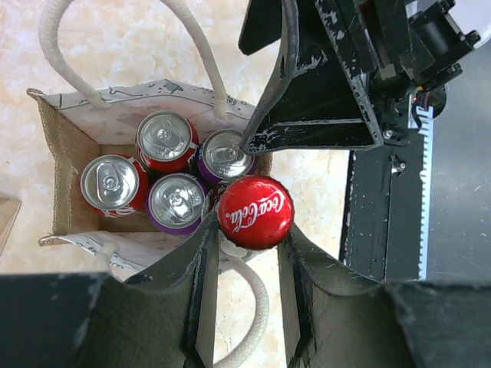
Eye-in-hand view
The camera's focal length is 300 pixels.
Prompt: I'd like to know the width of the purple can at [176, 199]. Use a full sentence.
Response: Measured across, the purple can at [176, 199] comes to 53 mm.

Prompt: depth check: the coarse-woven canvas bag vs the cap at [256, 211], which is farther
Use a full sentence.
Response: Ranking the coarse-woven canvas bag and the cap at [256, 211] by depth, the farther comes out as the coarse-woven canvas bag.

